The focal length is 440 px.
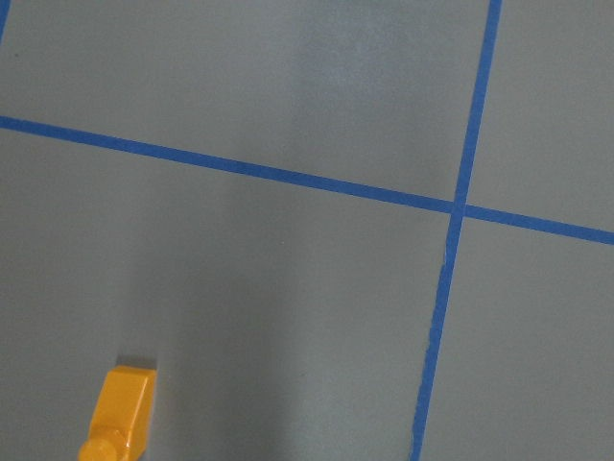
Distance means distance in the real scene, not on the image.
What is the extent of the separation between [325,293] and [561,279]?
18.8 cm

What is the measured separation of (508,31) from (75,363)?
44.0 cm

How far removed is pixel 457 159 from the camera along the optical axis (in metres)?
0.357

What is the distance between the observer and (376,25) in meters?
0.363

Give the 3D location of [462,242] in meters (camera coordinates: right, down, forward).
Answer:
(0.124, 0.011, 0.354)

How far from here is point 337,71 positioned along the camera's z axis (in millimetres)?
361

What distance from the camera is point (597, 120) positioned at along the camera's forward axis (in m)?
0.358

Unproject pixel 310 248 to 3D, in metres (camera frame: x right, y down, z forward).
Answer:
(0.002, 0.015, 0.355)

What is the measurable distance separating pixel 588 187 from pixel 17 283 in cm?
46.5

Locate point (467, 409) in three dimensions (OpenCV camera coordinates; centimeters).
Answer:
(12.5, 14.2, 34.8)

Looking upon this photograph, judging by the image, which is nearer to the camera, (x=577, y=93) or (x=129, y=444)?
(x=129, y=444)

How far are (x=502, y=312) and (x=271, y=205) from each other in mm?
202

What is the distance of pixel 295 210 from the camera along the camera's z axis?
1.169ft

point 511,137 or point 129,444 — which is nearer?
point 129,444

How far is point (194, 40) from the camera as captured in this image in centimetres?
36.3

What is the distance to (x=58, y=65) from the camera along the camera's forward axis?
363 millimetres

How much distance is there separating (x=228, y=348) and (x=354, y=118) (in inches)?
8.25

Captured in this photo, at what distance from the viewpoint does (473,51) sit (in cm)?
36.1

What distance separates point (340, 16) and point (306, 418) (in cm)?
32.4

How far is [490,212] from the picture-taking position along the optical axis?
355mm
